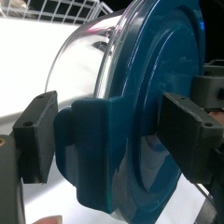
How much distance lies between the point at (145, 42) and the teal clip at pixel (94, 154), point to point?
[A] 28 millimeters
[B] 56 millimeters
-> B
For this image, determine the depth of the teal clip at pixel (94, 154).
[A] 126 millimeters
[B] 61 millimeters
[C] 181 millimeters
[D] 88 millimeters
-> D
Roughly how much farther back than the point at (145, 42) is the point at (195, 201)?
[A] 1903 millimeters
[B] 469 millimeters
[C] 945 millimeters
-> B
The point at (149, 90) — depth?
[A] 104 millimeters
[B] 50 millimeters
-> A
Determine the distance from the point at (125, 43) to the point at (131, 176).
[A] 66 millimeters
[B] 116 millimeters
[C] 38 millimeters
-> A
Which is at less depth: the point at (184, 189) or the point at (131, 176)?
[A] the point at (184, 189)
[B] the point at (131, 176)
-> B
